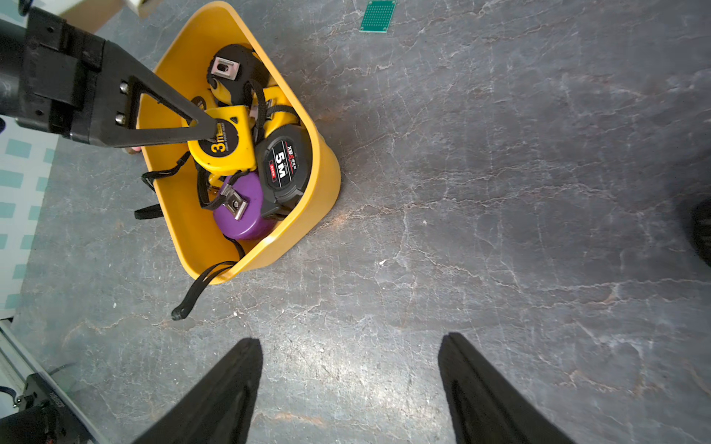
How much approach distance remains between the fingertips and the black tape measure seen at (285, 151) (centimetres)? 15.7
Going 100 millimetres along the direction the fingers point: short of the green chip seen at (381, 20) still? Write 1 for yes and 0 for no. 1
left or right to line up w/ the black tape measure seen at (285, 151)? left
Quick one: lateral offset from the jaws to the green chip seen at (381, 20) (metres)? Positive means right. 0.028
